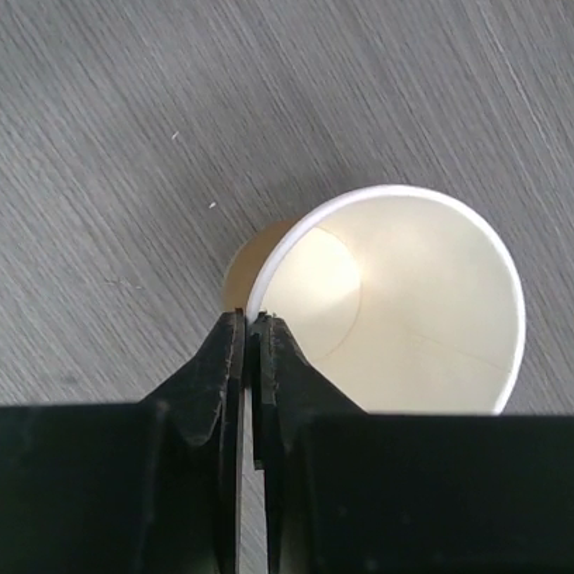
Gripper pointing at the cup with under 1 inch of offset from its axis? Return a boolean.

False

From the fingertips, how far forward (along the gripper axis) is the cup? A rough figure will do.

2 inches.

